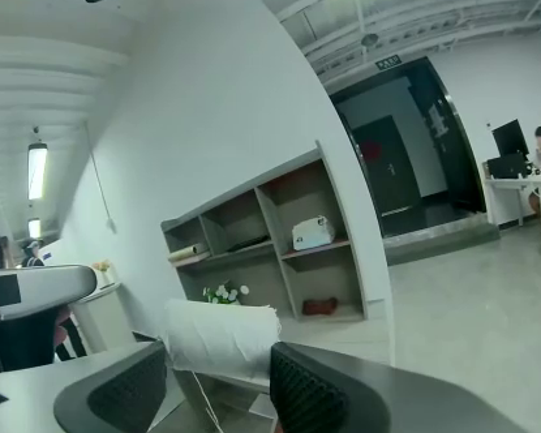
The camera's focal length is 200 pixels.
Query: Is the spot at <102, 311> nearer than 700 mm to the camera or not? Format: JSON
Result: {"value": false}
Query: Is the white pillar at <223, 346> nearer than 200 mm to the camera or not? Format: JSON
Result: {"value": true}
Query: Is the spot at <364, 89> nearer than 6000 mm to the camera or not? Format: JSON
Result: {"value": true}
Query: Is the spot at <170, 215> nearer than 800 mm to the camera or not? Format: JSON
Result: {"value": false}
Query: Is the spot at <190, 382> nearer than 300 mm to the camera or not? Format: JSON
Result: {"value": false}
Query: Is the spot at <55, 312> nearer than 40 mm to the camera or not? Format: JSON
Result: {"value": false}
